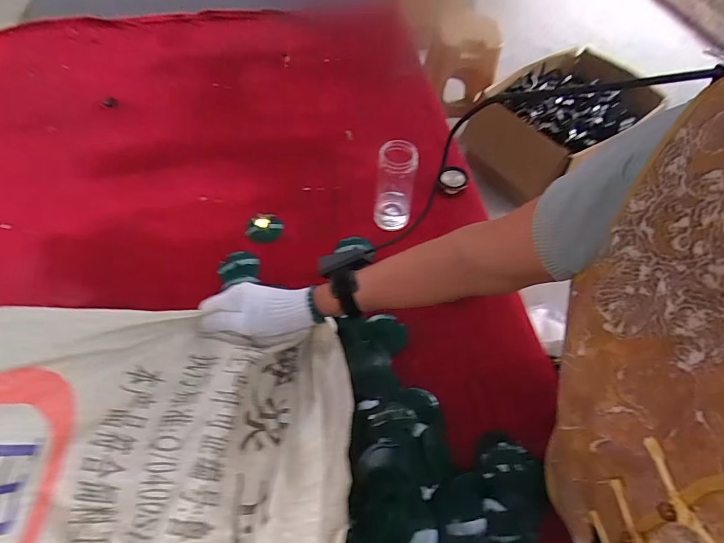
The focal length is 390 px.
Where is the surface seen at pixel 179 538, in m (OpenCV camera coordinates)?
(-0.172, 0.252, 0.366)

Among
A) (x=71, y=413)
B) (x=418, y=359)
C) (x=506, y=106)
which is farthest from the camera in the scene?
(x=506, y=106)

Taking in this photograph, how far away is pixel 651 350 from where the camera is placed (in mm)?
252

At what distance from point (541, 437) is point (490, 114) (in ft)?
4.799

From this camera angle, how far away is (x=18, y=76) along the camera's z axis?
3.348 feet

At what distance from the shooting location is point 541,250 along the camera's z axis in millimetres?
333

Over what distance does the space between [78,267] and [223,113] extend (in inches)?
20.91

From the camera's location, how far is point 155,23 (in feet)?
3.862

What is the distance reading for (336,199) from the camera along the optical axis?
2.862 ft

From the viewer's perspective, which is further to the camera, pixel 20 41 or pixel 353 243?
pixel 20 41

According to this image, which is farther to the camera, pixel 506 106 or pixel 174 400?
pixel 506 106

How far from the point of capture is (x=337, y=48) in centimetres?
144.6

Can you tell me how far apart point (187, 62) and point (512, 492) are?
1226 millimetres

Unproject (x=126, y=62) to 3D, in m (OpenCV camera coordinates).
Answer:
(-0.615, -0.547, 1.013)

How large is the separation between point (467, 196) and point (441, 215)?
0.076m

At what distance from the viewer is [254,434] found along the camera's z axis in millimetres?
459

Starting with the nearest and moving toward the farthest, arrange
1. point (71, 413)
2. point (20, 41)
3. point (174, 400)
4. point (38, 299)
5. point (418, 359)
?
point (71, 413) < point (174, 400) < point (418, 359) < point (38, 299) < point (20, 41)

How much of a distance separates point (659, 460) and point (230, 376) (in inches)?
15.36

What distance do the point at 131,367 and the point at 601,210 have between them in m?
0.477

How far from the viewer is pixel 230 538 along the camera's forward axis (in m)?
0.386

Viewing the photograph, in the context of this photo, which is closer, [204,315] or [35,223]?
[204,315]

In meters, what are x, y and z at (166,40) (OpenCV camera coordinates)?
(-0.609, -0.719, 1.205)

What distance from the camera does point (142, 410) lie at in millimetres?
430
